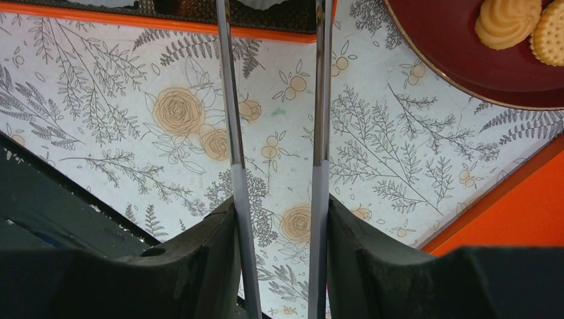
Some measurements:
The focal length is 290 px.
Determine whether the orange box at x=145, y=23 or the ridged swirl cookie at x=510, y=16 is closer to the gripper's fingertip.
the orange box

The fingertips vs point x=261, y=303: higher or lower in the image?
higher

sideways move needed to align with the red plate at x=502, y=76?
17.0 cm to the right

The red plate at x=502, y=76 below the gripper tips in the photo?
no

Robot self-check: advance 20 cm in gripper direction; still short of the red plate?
no

